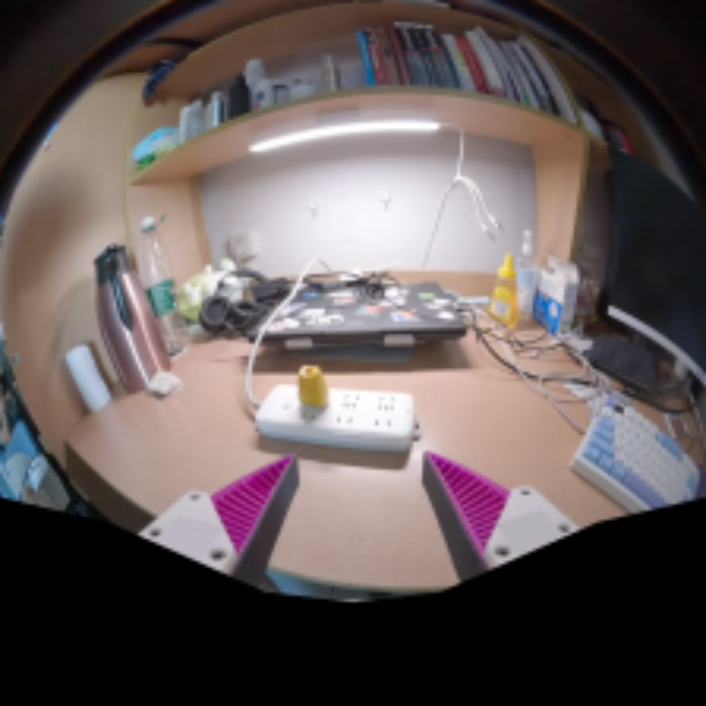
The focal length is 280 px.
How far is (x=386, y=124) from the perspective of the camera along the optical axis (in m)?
0.383

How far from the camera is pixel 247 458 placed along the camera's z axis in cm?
27.9

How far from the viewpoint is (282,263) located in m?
0.849

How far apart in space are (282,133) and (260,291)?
38.0 cm

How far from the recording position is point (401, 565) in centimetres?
16.7

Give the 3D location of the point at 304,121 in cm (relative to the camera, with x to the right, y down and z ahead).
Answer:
(-9.4, -44.1, 37.7)

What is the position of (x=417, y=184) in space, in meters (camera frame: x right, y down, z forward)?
(0.185, -0.484, 0.674)

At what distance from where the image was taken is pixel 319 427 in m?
0.284

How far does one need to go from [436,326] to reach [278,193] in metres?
0.669

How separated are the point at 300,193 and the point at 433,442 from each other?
2.538ft

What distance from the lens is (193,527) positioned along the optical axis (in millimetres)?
69

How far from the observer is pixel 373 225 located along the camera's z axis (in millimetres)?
755

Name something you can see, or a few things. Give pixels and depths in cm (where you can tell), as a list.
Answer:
- white power strip (341,414): 29.8 cm
- keyboard (641,461)
- yellow charger (310,389): 29.4 cm
- white cable (260,338)

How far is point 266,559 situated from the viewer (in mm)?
82

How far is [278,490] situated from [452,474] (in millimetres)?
85

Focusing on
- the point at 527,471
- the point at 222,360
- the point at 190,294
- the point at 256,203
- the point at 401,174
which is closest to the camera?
the point at 527,471

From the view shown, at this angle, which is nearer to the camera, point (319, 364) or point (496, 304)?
point (319, 364)

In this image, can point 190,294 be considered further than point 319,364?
Yes
